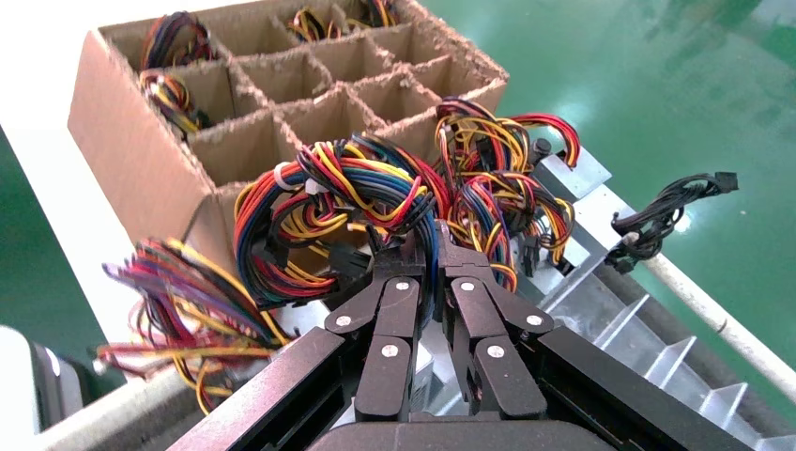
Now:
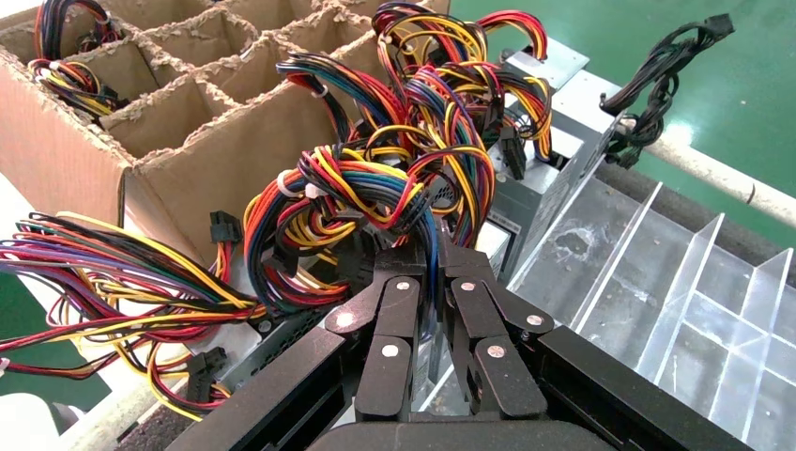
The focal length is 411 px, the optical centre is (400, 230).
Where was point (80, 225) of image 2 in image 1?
[185, 256]
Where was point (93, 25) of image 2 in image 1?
[192, 40]
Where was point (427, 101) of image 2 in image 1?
[475, 211]
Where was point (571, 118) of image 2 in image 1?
[585, 229]
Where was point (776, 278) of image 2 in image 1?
[728, 405]
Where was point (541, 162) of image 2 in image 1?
[550, 265]
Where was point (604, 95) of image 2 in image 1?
[617, 214]
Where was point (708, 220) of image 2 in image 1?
[681, 337]
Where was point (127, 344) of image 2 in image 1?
[184, 353]
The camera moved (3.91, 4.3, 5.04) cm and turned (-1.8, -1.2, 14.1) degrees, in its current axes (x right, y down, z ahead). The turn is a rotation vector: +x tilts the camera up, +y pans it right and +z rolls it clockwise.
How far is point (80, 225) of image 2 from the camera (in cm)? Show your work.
Match in image 1: (185, 256)
Lens distortion: small
Without the rotation = (185, 256) rotated by (1.8, 1.2, -14.1) degrees = (207, 293)
Disparity in x = 207 - 80 = 127 px
Pixels from centre = 207 - 400 = -193 px
Depth = (focal length · move right - pixels from centre · move ahead) / disparity = (411 · 3.91 - (-193) · 5.04) / 127 = (1607.01 - (-972.72)) / 127 = 2579.73 / 127 = 20.3 cm
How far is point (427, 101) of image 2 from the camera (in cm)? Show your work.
Match in image 1: (475, 211)
Lens distortion: small
Without the rotation = (475, 211) rotated by (1.8, 1.2, -14.1) degrees = (476, 179)
Disparity in y = 179 - 101 = 78 px
Pixels from centre = 179 - 230 = -51 px
Depth = (focal length · move down - pixels from centre · move ahead) / disparity = (411 · 4.3 - (-51) · 5.04) / 78 = (1767.3 - (-257.04)) / 78 = 2024.34 / 78 = 26.0 cm
